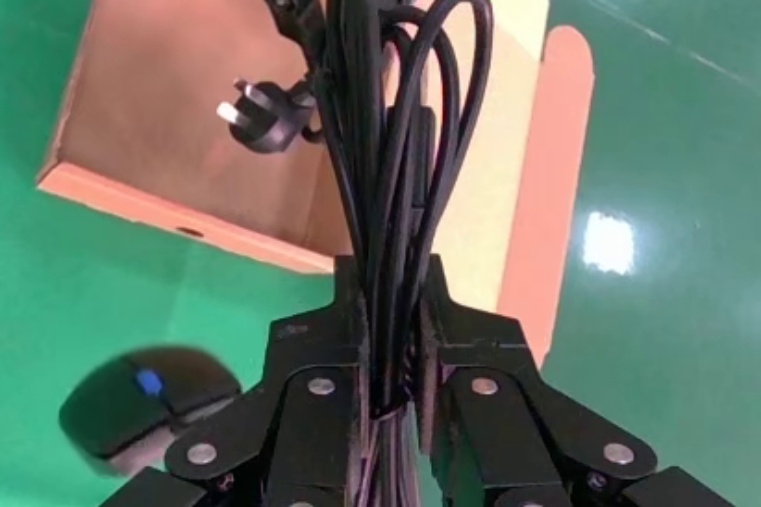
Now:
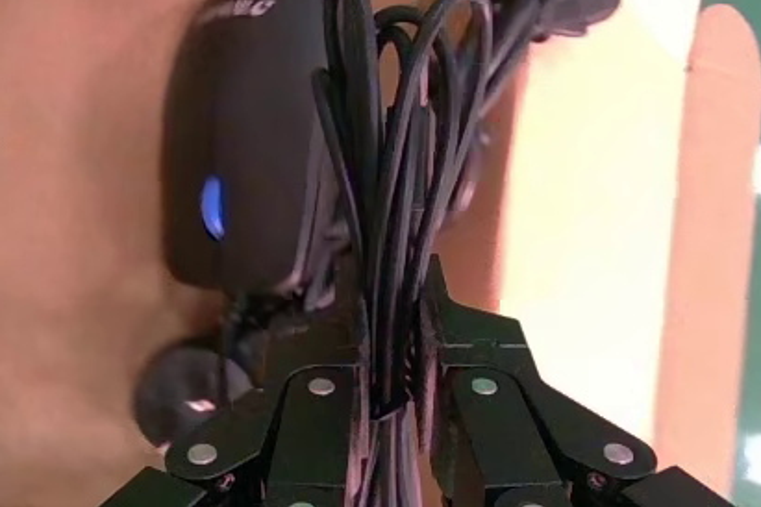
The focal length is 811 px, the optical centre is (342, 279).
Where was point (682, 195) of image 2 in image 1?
[529, 143]
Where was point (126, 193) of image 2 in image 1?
[189, 60]
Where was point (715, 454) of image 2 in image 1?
[543, 314]
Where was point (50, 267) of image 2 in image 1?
[147, 86]
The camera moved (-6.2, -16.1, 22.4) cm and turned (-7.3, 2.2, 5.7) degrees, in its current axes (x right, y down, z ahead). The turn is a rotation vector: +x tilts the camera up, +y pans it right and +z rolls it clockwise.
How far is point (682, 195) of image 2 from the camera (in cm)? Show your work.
Same point in image 1: (529, 143)
Lens distortion: small
Corrected for the turn = (529, 143) rotated by (7.3, -2.2, -5.7) degrees = (482, 18)
Disparity in x = 482 - 682 = -200 px
Pixels from centre = 482 - 342 = 140 px
Depth = (focal length · move right - pixels from centre · move ahead) / disparity = (811 · (-6.2) - 140 · 22.4) / (-200) = (-5028.2 - 3136) / (-200) = -8164.2 / (-200) = 40.8 cm
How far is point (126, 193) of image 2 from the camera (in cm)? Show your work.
Same point in image 1: (189, 60)
Lens distortion: small
Corrected for the turn = (189, 60) rotated by (7.3, -2.2, -5.7) degrees = (122, -39)
Disparity in y = -39 - 193 = -232 px
Pixels from centre = -39 - 279 = -318 px
Depth = (focal length · move down - pixels from centre · move ahead) / disparity = (811 · (-16.1) - (-318) · 22.4) / (-232) = (-13057.1 - (-7123.2)) / (-232) = -5933.9 / (-232) = 25.6 cm
